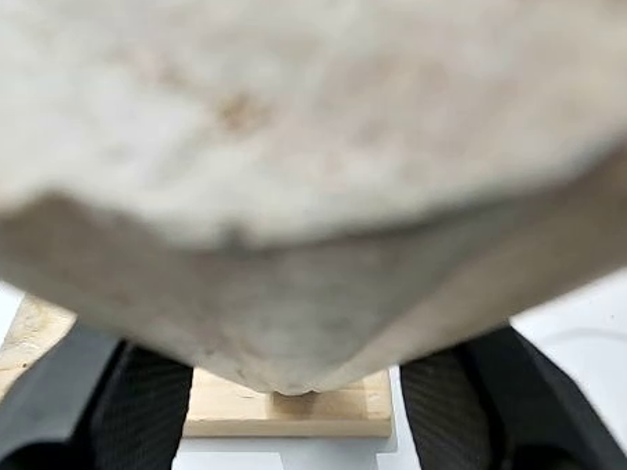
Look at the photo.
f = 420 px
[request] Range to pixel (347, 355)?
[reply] Roughly 6.4 centimetres
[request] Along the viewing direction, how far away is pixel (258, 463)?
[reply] Roughly 20.4 centimetres
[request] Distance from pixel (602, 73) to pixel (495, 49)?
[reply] Roughly 0.9 centimetres
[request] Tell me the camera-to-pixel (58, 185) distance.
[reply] Roughly 3.6 centimetres
